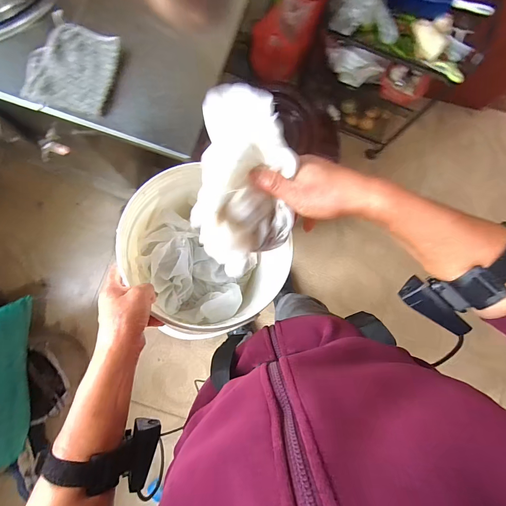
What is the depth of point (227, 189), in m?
0.29
